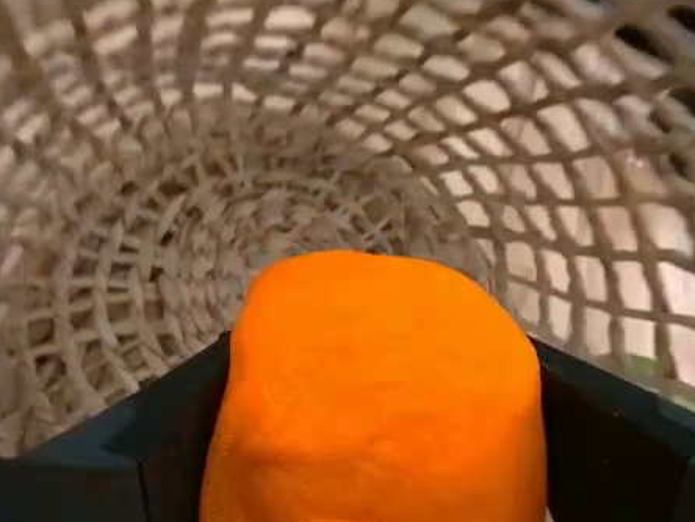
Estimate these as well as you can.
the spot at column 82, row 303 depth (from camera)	26cm
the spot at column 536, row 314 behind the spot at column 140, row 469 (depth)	22cm
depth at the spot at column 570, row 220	25cm
